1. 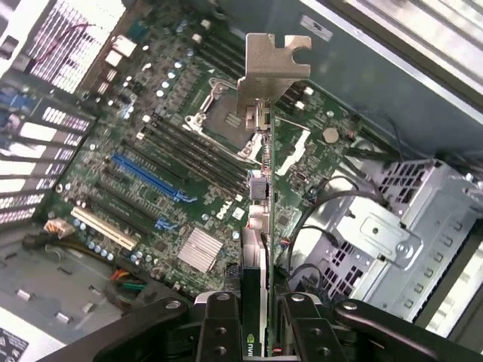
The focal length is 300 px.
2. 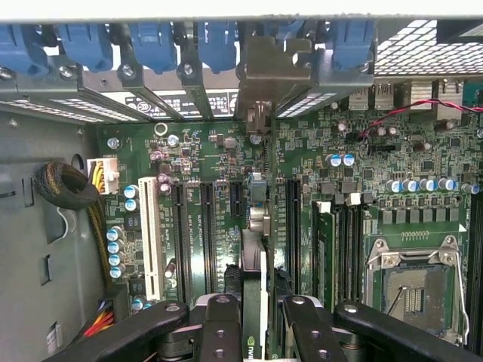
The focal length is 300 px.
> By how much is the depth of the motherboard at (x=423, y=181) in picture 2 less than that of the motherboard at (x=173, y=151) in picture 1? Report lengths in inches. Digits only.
6.0
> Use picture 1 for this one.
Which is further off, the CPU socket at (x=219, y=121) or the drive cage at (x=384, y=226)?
CPU socket
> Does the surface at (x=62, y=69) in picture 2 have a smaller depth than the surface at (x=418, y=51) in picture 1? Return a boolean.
true
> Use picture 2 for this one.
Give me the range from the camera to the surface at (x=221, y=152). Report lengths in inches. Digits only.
8.4
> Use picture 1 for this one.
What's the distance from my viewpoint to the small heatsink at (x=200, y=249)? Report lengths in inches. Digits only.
14.5
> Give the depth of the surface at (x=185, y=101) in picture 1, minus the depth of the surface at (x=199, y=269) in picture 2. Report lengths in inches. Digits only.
5.9
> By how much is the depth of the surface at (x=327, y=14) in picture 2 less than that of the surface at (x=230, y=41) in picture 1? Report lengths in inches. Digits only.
12.0
